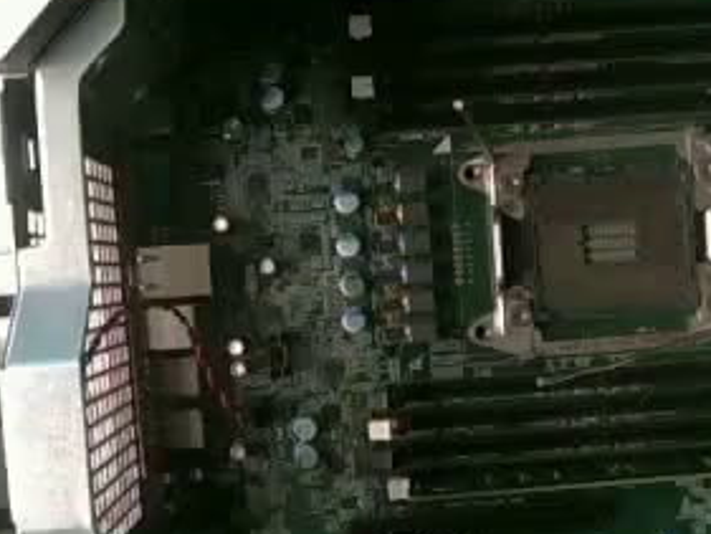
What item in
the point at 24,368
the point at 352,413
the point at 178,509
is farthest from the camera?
the point at 352,413

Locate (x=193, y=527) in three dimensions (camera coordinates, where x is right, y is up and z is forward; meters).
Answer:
(-0.054, -0.087, 0.329)

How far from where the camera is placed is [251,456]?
1.154ft

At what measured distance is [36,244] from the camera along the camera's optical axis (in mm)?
219

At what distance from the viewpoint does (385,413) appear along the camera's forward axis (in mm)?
335

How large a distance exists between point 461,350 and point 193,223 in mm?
104

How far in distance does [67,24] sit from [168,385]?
0.494 ft

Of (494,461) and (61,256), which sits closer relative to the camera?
(61,256)

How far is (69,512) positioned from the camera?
20.2 cm

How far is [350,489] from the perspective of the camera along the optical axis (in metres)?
0.352

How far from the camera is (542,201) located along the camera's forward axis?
0.350 m

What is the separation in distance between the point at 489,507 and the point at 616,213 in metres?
0.113

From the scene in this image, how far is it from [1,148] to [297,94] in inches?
5.87

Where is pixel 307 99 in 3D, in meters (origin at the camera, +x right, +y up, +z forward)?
(-0.017, 0.058, 0.351)

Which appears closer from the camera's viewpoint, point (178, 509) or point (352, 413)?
point (178, 509)

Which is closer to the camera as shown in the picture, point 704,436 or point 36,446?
point 36,446

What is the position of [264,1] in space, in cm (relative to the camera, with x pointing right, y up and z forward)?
(-3.1, 9.2, 34.8)

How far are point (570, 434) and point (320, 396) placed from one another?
0.089 m

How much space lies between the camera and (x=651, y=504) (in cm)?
35.2

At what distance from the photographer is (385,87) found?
348 millimetres

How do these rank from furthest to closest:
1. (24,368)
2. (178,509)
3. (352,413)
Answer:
(352,413), (178,509), (24,368)

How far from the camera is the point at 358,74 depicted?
1.121ft

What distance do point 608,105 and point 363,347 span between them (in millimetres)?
121
